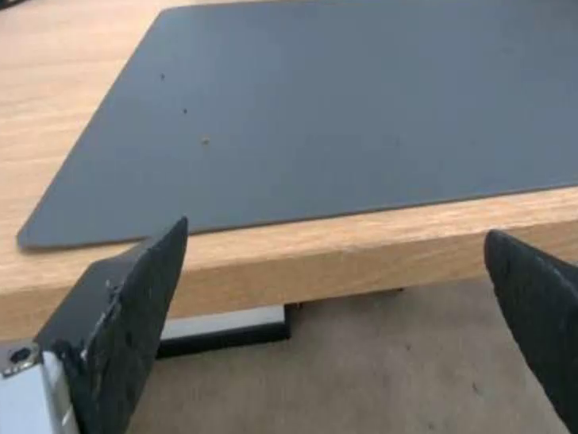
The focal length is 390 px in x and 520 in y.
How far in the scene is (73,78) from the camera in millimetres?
362

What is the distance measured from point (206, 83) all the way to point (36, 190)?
14.5 cm

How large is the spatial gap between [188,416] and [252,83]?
2.895ft

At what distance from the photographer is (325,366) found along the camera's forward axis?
42.86 inches

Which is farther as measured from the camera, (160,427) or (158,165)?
(160,427)

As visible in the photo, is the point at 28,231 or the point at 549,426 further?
the point at 549,426

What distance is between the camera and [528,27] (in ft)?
1.296

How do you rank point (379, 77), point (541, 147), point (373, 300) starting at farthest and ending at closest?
1. point (373, 300)
2. point (379, 77)
3. point (541, 147)

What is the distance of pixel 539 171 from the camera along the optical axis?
214 millimetres

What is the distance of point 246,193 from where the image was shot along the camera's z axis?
21.4 centimetres

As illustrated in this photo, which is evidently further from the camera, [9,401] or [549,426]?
[549,426]

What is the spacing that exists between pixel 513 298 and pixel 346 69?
0.254m

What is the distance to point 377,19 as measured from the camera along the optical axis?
44.2cm

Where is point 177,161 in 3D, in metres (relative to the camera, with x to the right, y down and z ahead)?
(-0.068, -0.025, 0.242)

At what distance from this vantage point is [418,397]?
100.6cm

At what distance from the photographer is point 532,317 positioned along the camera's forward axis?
100mm

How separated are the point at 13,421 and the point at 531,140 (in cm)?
27.1

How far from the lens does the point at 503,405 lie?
0.976 m

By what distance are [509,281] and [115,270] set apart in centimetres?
10.9

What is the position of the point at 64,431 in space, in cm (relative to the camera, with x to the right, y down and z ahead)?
(-4.1, 3.0, 7.1)

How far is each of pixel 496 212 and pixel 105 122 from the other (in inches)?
10.27

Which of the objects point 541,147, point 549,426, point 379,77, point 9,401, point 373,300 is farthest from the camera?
point 373,300

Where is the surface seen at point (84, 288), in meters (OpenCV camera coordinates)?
(-0.048, 0.013, 0.093)
